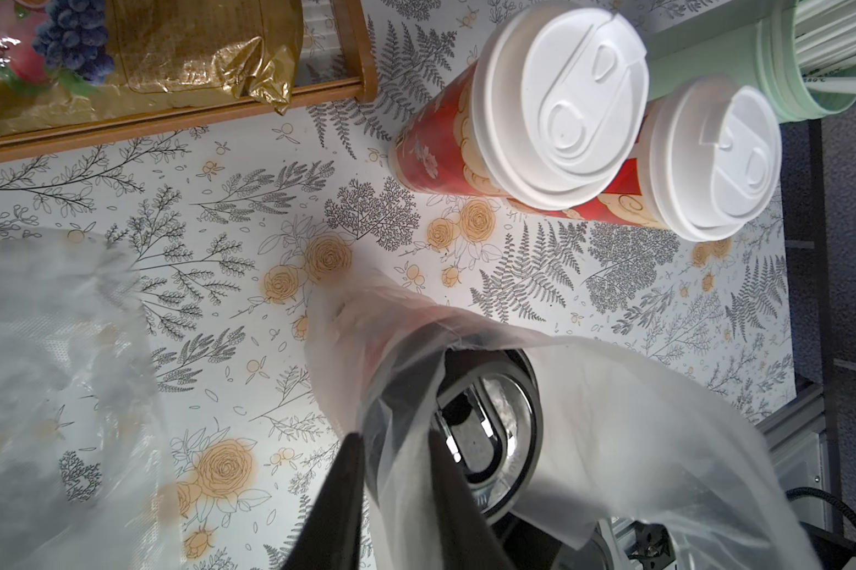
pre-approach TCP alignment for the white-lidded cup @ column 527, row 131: right by 5.8 cm; up by 5.6 cm
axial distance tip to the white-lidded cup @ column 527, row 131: 9.3 cm
